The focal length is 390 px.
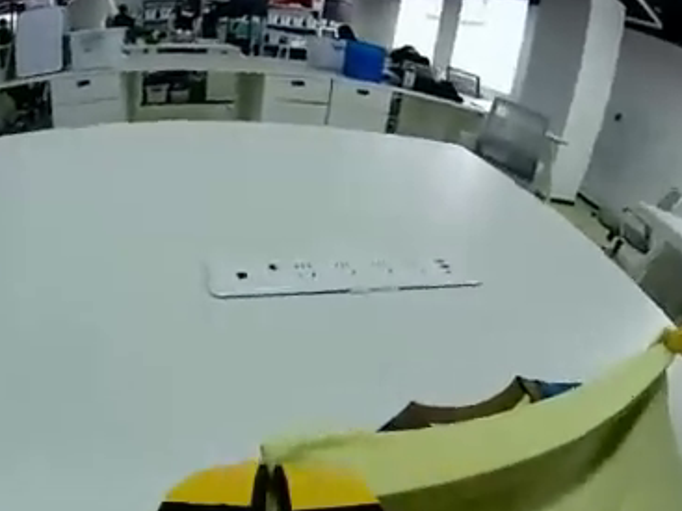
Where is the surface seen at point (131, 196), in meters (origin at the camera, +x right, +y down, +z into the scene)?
(-0.263, -0.083, 0.447)

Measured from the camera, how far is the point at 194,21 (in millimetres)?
4628

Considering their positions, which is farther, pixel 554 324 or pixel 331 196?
pixel 331 196

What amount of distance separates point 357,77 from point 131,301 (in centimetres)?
235.8

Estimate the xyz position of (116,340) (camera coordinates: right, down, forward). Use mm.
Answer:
(-167, 62, 254)

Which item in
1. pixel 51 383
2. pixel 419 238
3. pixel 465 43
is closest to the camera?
pixel 51 383

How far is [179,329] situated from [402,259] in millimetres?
254

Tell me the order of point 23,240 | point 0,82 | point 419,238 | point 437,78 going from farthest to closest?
1. point 437,78
2. point 0,82
3. point 419,238
4. point 23,240

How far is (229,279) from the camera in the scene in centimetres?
34.3

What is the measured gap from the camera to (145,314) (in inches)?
11.17

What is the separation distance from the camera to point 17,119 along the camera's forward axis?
196.5cm

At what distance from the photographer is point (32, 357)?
8.55 inches

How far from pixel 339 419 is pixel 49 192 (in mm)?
480

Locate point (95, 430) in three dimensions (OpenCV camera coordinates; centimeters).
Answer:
(-14.9, 10.7, 19.0)

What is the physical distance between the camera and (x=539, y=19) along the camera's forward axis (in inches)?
132.77

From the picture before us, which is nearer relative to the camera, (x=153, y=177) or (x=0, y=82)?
(x=153, y=177)

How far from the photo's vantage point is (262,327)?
30.2 cm

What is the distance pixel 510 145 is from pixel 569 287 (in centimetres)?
233.0

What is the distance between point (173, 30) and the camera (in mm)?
4525

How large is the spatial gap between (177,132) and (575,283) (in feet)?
2.41

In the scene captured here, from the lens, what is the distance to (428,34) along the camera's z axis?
5.35 m

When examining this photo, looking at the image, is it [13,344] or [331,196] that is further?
[331,196]

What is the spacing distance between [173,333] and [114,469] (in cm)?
12.0
